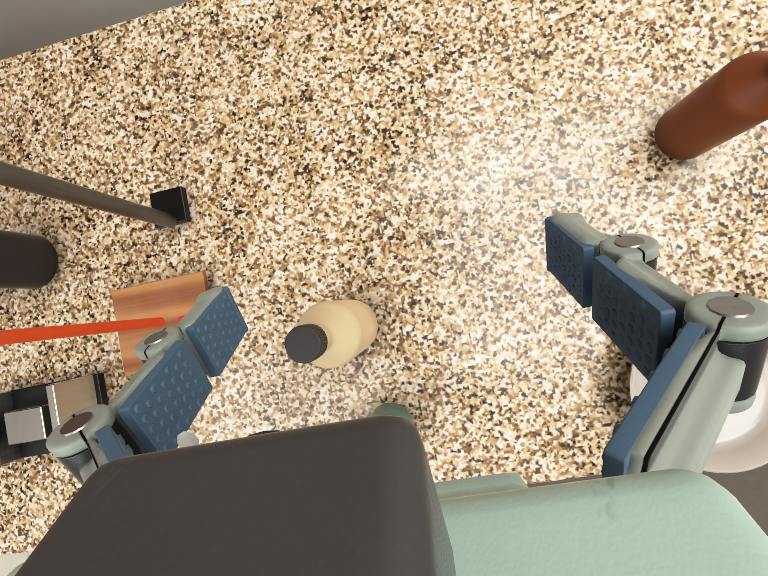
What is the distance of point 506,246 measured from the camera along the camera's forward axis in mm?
498

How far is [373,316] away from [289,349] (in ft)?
0.598

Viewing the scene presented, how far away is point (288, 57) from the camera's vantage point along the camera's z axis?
0.540 metres

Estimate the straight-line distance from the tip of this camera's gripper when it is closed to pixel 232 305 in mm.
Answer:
70

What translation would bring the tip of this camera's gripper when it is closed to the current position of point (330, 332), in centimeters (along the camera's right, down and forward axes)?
(-5.1, 4.7, 19.4)

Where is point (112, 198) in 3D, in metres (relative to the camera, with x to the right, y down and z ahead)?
(-0.304, -0.100, 0.437)

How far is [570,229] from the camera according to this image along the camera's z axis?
142mm

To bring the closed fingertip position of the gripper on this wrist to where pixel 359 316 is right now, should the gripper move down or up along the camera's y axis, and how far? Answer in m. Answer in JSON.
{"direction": "down", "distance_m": 0.035}

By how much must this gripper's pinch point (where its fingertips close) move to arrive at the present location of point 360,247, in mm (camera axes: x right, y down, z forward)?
(-32, -49, 350)

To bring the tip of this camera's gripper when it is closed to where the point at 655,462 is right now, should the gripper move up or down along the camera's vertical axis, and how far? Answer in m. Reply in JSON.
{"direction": "down", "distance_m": 0.035}

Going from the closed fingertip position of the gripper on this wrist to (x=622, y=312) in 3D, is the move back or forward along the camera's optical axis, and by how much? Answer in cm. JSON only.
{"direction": "back", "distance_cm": 6.1}

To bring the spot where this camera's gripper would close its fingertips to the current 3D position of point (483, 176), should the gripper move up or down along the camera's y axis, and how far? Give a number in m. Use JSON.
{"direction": "up", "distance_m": 0.139}

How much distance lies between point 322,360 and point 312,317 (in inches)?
1.71

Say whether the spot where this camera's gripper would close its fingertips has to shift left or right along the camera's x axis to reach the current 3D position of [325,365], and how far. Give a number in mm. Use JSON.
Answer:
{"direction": "left", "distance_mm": 59}

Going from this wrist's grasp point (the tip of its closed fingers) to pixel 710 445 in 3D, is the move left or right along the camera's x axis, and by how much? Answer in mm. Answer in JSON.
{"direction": "right", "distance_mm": 61}

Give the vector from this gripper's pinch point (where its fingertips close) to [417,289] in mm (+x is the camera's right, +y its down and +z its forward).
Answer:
(44, 7, 340)

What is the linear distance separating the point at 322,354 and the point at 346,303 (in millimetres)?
93

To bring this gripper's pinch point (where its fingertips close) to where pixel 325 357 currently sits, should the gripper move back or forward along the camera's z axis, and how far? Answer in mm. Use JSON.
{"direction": "forward", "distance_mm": 206}

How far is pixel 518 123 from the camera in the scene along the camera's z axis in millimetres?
499

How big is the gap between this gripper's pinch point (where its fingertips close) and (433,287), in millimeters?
343
